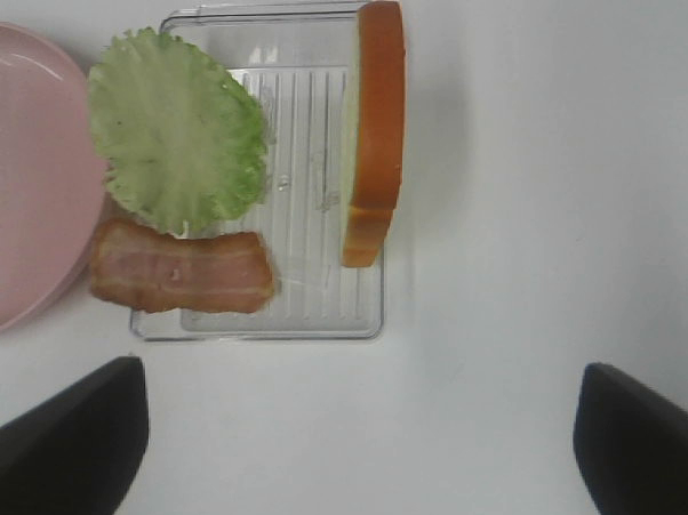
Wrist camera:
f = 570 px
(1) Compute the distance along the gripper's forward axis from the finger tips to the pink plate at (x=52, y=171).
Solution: around 25.3 centimeters
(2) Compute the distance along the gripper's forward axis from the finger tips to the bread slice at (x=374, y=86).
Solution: around 12.2 centimeters
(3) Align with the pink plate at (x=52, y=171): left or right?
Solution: left
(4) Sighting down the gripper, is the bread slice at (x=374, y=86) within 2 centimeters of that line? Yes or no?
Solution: no
